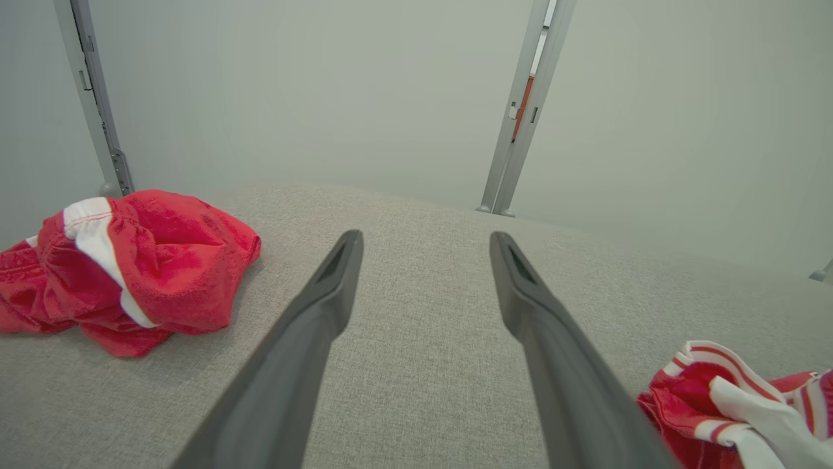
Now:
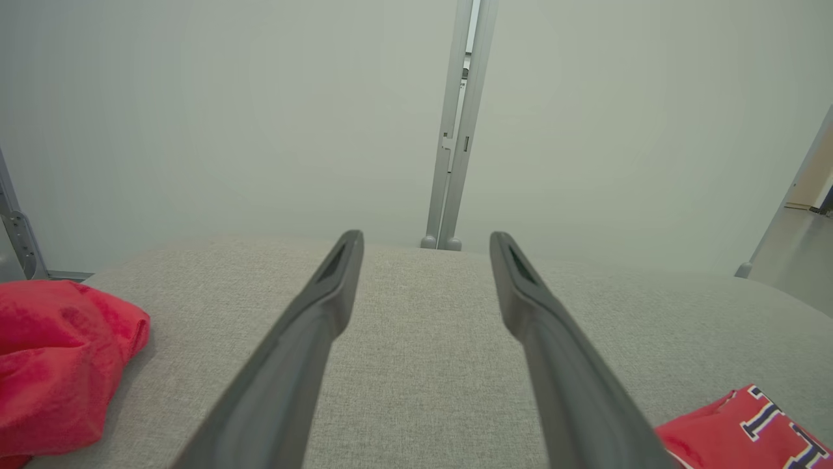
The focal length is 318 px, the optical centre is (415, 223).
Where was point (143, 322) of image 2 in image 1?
[257, 238]
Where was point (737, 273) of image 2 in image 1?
[811, 276]
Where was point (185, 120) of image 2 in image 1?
[266, 73]
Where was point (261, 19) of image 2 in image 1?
out of view
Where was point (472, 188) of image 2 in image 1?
[535, 161]
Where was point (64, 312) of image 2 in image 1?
[203, 218]
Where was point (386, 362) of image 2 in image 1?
[461, 300]
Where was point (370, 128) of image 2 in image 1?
[439, 92]
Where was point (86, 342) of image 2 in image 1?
[223, 243]
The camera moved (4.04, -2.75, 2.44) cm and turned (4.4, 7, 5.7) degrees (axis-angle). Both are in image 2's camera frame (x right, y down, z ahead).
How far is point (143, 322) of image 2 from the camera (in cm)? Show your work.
Match in image 1: (257, 238)
Lens distortion: too large to triangulate
Depth by eye ≈ 24.7 cm
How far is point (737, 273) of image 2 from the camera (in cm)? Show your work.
Match in image 1: (811, 276)
Lens distortion: too large to triangulate
Depth by eye ≈ 96.2 cm
